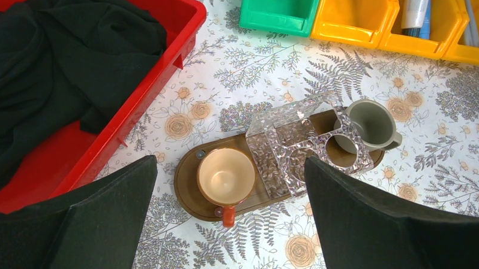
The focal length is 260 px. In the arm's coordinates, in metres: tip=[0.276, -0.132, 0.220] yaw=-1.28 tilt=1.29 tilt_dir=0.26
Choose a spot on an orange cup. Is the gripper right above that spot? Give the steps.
Orange cup: at (225, 176)
Spot straight below the gripper: (219, 196)
Error right in the picture: about 0.007 m
Error up in the picture: about 0.022 m
Picture right, in the arm's axes = (cos(yaw), sin(yaw)) = (cos(-1.28), sin(-1.28)) = (0.287, -0.958)
Picture up, in the arm's axes = (-sin(yaw), cos(yaw)) = (0.958, 0.287)
Move = error right * picture right + error up * picture up = 0.007 * (0.287, -0.958) + 0.022 * (0.958, 0.287) = (0.023, 0.000) m
New position = tip + move = (0.276, -0.132) + (0.023, 0.000) = (0.299, -0.132) m
Distance to move = sqrt(0.023^2 + 0.000^2) = 0.023 m
Lined up (within 0.02 m)? 0.023 >= 0.02, so no
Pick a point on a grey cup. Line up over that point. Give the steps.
Grey cup: at (369, 124)
Spot straight below the gripper: (219, 196)
Error right in the picture: about 0.210 m
Error up in the picture: about 0.107 m
Picture right, in the arm's axes = (cos(yaw), sin(yaw)) = (cos(-1.28), sin(-1.28)) = (0.287, -0.958)
Picture up, in the arm's axes = (-sin(yaw), cos(yaw)) = (0.958, 0.287)
Move = error right * picture right + error up * picture up = 0.210 * (0.287, -0.958) + 0.107 * (0.958, 0.287) = (0.163, -0.170) m
New position = tip + move = (0.276, -0.132) + (0.163, -0.170) = (0.439, -0.302) m
Distance to move = sqrt(0.163^2 + (-0.170)^2) = 0.236 m
Lined up already (within 0.02 m)? 0.236 >= 0.02, so no
